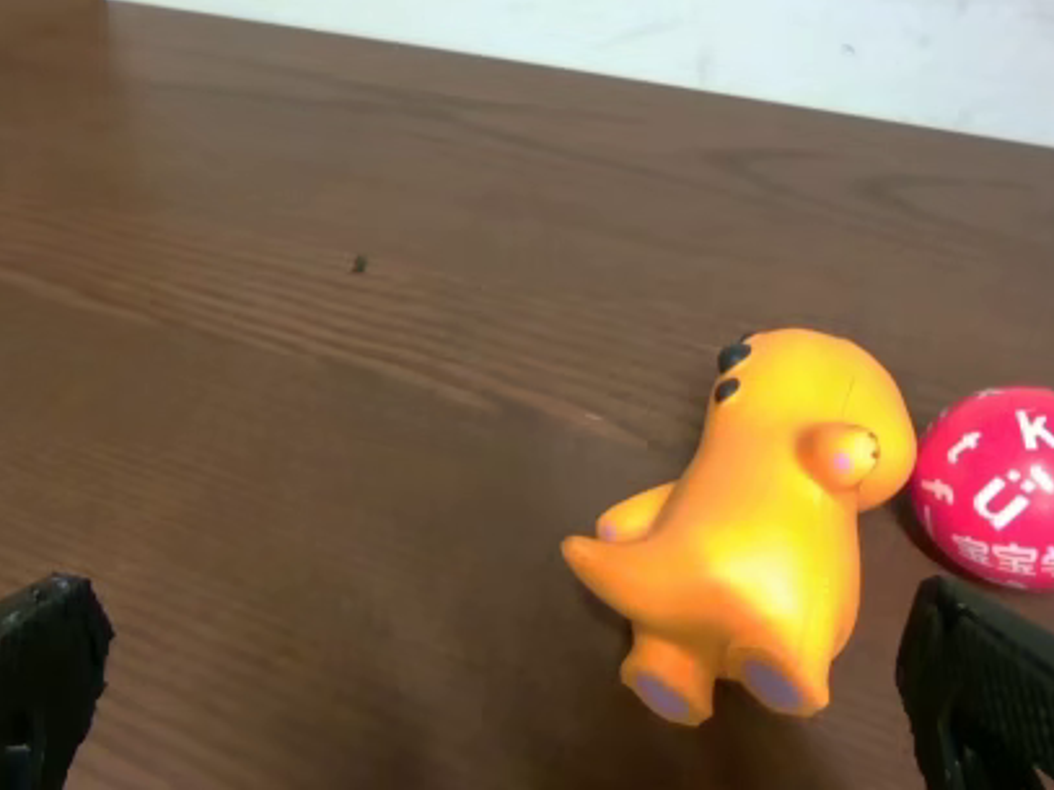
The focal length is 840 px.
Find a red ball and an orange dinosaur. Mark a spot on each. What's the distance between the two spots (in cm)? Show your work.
Red ball: pixel (1026, 475), depth ≈ 24.5 cm
Orange dinosaur: pixel (721, 560), depth ≈ 21.0 cm
Difference in the image plane ≈ 10.1 cm
Depth difference = 24.5 − 21.0 = 3.5 cm
Distance = √(difference in the image plane² + depth difference²) = √(10.1² + 3.5²) = 10.7 cm
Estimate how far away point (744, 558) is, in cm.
21.0
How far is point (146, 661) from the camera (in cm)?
24.8
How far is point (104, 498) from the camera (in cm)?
29.4
